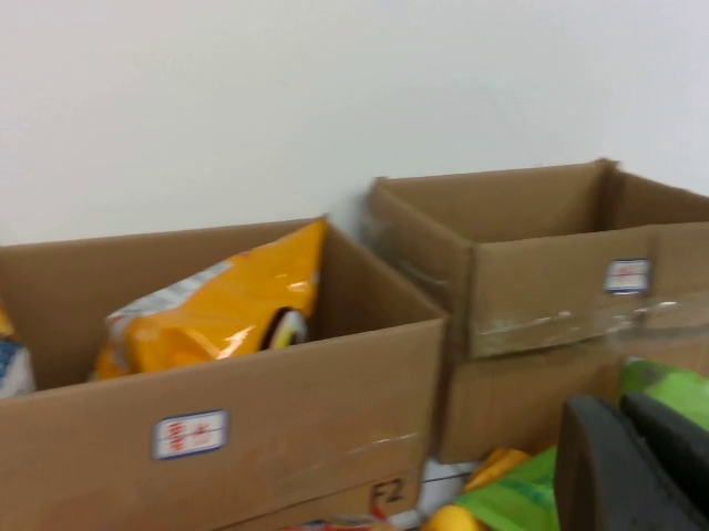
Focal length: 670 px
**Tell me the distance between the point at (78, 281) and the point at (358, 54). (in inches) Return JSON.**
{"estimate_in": 11.3}

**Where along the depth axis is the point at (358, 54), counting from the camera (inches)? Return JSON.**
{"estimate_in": 22.1}

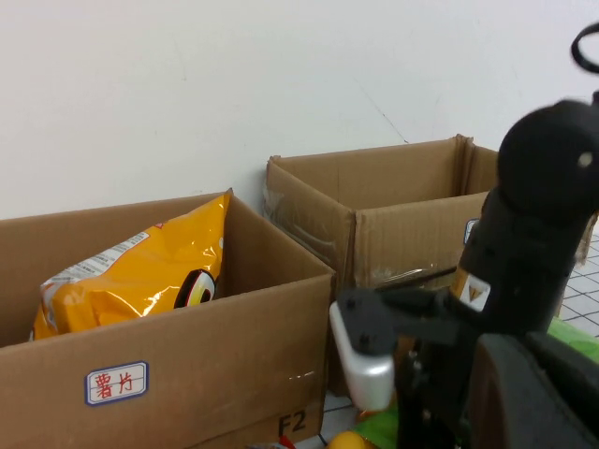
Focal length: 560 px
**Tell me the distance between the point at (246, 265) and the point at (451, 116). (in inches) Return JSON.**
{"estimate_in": 13.2}

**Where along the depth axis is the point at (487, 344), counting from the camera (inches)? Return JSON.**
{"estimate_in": 4.2}

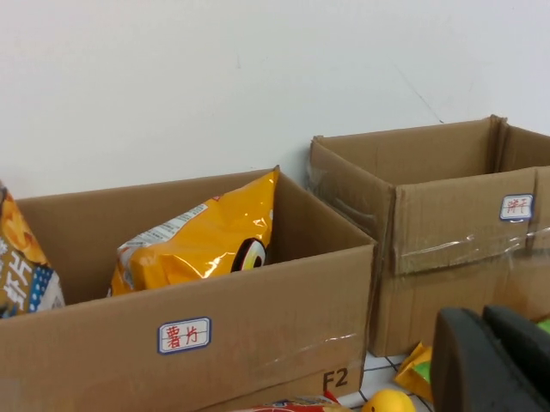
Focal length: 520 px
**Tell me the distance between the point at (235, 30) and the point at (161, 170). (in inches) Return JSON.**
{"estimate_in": 6.5}

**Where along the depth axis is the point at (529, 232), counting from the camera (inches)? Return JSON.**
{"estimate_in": 20.4}

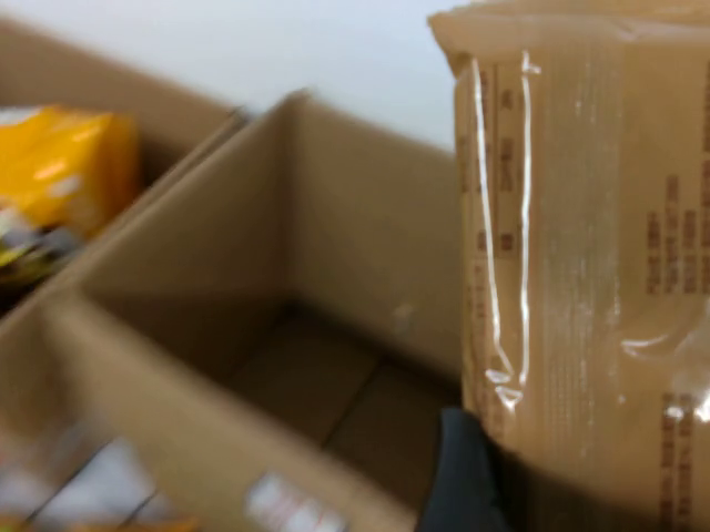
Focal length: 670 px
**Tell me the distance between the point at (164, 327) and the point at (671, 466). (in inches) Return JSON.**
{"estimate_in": 12.1}

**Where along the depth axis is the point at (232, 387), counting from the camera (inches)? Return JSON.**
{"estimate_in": 17.8}

